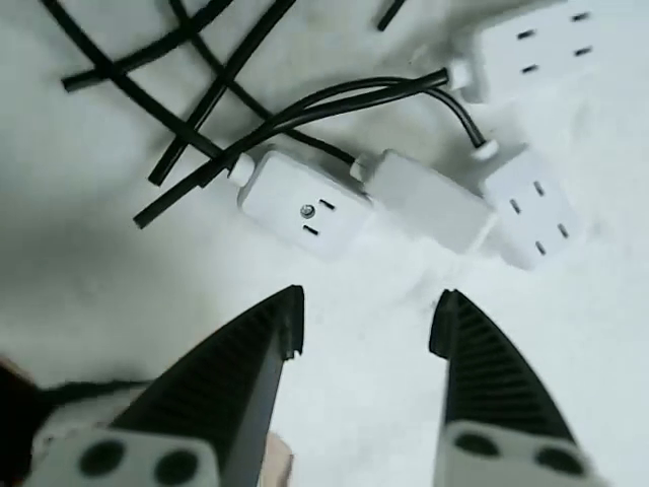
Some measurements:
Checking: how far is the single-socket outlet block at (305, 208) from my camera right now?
17.7 cm
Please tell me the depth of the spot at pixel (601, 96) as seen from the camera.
19.3 cm
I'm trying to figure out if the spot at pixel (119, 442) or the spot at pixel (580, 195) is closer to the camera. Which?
The spot at pixel (119, 442)
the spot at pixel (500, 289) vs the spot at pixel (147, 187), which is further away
The spot at pixel (500, 289)
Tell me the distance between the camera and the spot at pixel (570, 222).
18.9 cm
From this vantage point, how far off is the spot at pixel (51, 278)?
19.2 cm
